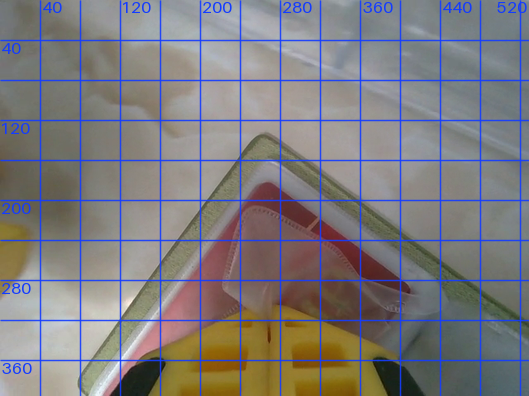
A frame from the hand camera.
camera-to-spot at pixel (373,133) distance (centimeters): 10.3
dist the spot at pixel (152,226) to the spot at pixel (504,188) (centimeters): 11.3
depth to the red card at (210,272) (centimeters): 10.5
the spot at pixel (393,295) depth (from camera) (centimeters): 9.9
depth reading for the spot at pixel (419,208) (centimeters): 10.1
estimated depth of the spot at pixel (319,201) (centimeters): 10.3
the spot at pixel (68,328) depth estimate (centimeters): 11.2
